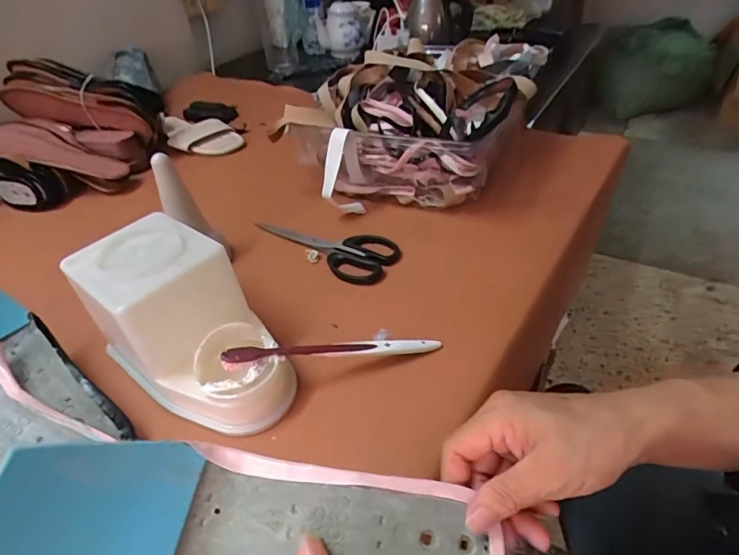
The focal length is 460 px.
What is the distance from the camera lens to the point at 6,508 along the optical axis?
192mm

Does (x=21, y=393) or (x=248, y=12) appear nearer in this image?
(x=21, y=393)

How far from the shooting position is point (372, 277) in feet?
1.63

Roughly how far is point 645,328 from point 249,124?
48.18 inches

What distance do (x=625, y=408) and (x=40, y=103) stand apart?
0.87 metres

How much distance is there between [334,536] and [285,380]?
0.15 metres

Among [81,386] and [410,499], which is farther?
[81,386]

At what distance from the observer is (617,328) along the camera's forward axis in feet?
4.45

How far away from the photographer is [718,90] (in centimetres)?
202.1

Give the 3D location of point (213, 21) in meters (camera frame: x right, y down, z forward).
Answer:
(-0.370, -0.609, 1.089)

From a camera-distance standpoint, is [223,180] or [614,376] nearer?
[223,180]

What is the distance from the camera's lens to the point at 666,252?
146.2cm

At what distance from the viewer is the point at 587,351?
132.9 centimetres

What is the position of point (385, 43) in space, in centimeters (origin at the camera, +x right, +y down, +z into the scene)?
(2.9, -43.7, 85.3)

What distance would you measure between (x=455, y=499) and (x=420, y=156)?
0.40m

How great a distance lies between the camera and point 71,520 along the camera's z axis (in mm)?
209

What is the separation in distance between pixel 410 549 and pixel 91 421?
26.7cm

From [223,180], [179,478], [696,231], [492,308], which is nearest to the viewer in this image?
[179,478]

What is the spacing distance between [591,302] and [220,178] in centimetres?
116.5

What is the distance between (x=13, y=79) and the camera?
70.7 centimetres

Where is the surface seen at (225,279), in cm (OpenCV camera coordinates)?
(-12.6, 0.2, 39.9)

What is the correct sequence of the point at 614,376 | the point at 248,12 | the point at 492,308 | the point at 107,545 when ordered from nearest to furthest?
the point at 107,545
the point at 492,308
the point at 248,12
the point at 614,376

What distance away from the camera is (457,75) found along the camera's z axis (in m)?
0.53
